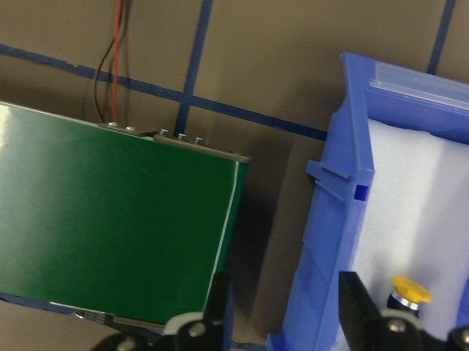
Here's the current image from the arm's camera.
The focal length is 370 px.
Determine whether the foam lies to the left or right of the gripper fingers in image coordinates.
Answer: right
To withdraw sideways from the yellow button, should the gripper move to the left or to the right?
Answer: left
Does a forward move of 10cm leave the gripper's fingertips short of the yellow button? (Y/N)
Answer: Y
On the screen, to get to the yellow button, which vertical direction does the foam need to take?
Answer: down
